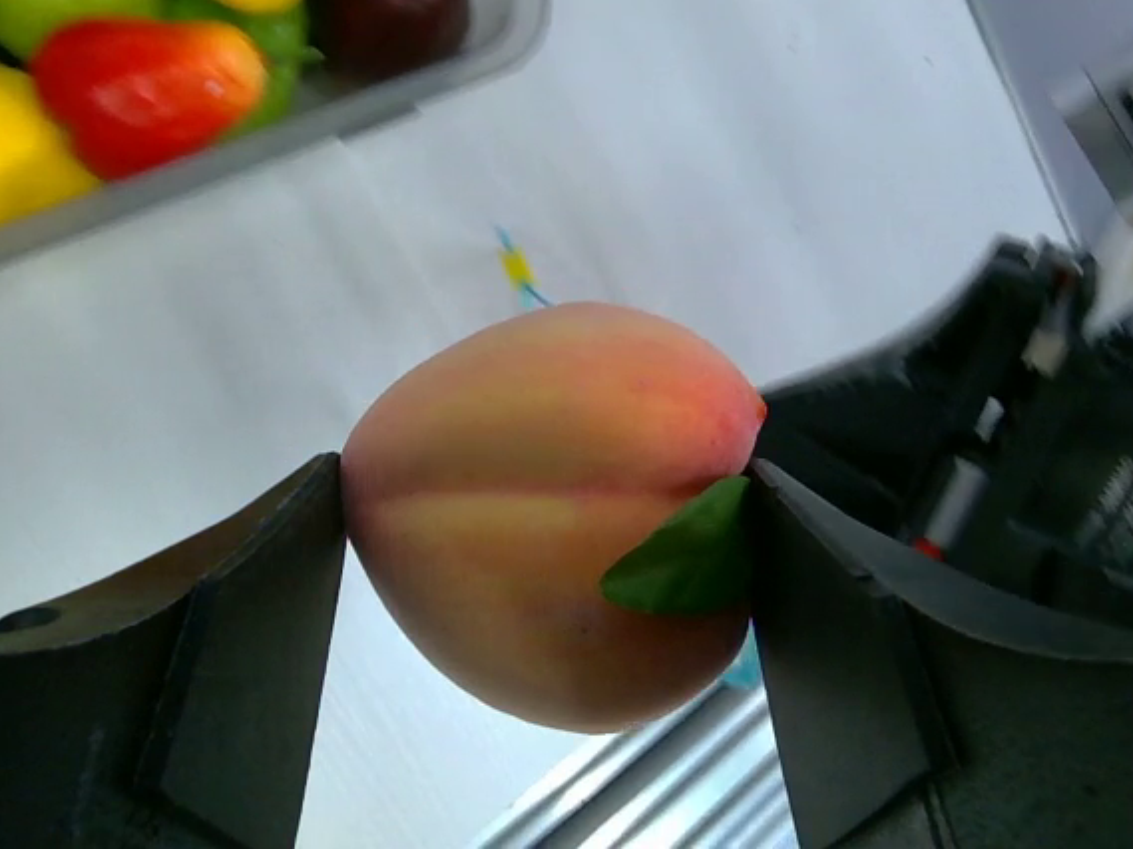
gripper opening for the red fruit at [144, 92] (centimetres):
5.1
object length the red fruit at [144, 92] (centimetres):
7.6
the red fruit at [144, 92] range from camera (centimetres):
28.2
